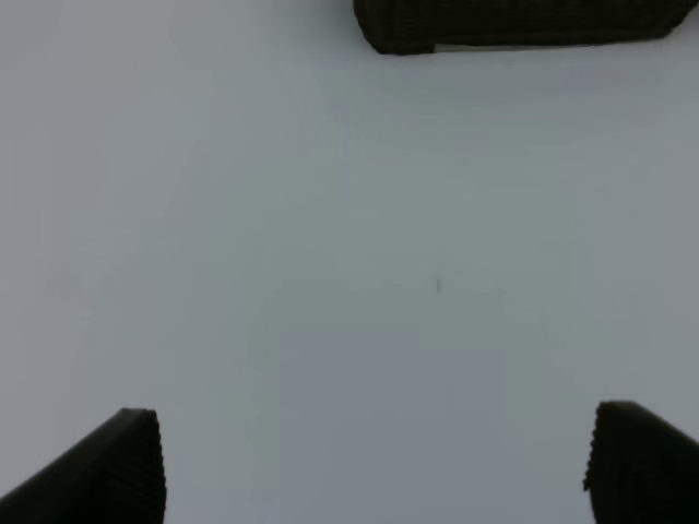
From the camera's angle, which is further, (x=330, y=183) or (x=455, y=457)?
(x=330, y=183)

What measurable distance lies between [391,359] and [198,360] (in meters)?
0.122

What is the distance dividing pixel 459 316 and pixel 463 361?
3.2 cm

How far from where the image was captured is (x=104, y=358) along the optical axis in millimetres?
419

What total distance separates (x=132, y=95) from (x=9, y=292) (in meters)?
0.179

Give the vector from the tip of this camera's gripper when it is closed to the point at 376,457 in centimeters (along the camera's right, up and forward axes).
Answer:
(0.9, -8.3, 26.7)

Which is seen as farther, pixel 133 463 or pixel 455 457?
pixel 455 457

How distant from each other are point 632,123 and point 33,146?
449mm

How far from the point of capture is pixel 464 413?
15.88 inches

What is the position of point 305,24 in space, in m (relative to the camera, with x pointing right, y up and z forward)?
(-0.042, 0.201, 0.555)

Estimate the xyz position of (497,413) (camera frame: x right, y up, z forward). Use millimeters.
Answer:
(86, -90, 403)

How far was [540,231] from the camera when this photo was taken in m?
0.463

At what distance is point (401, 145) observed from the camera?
0.498 meters

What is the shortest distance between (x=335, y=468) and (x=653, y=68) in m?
0.394

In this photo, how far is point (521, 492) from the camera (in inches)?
15.05

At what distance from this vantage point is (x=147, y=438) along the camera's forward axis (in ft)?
0.380

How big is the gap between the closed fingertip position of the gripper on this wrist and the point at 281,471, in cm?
28.1

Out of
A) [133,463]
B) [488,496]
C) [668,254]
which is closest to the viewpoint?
[133,463]

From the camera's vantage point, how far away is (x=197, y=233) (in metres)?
0.463

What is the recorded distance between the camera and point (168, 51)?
0.543 meters

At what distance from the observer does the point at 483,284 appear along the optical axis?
0.445 metres

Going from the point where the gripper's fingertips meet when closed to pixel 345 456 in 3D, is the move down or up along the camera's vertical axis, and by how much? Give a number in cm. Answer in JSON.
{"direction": "down", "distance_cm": 8.2}

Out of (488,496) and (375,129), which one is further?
(375,129)

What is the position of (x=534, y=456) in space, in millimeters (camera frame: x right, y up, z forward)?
(105, -113, 392)

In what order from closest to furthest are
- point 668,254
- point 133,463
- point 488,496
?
point 133,463 < point 488,496 < point 668,254

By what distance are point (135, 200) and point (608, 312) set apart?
1.094ft

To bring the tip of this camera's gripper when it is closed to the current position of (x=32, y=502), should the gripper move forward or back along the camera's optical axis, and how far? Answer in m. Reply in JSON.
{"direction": "back", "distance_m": 0.035}
